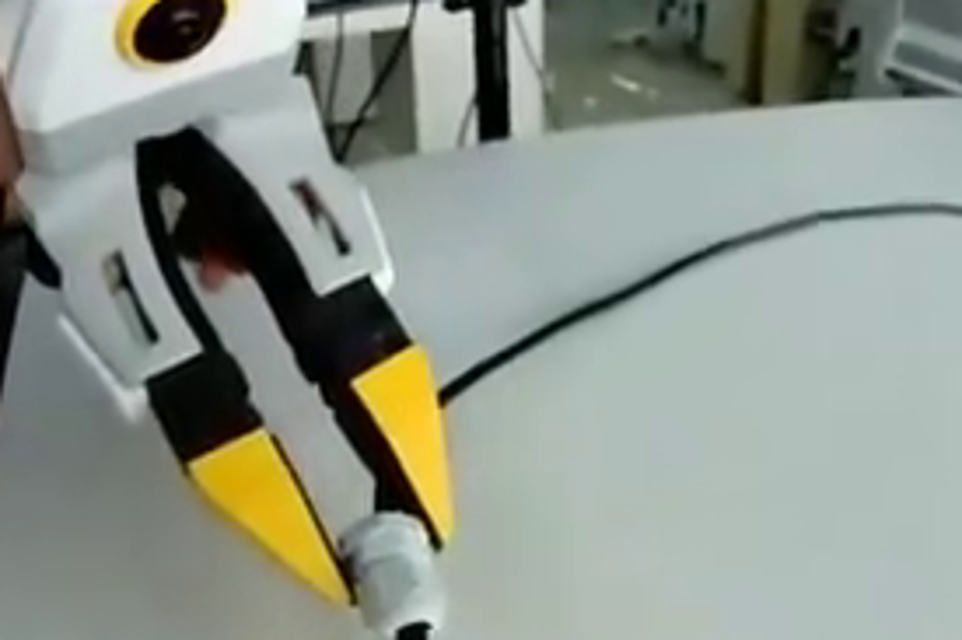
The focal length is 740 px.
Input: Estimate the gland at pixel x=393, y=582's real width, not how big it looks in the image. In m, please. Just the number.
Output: 0.021
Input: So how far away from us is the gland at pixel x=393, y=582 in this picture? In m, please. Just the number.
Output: 0.162
